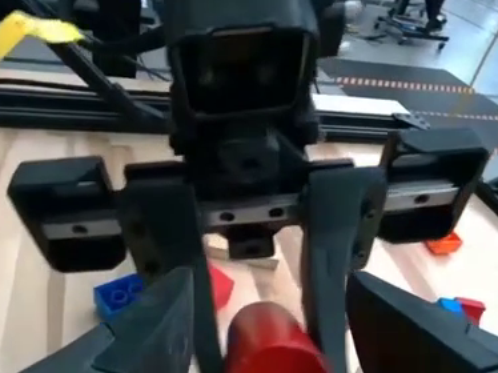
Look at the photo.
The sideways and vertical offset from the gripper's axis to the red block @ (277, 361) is 0.0 cm left and 1.7 cm down.
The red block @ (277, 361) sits 10.8 cm from the camera.
